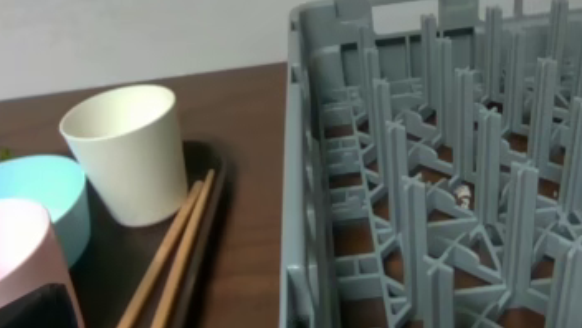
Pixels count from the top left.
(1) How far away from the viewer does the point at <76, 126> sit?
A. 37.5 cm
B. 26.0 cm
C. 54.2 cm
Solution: A.
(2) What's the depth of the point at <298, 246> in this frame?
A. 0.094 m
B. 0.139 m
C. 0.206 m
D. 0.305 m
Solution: C.
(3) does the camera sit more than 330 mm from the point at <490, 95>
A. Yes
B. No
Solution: A.
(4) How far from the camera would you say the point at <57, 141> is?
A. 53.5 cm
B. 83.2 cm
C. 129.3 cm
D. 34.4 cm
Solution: A.
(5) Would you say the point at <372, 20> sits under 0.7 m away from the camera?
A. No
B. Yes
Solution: B.
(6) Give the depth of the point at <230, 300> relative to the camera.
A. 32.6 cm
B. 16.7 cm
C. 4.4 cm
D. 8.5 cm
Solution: A.
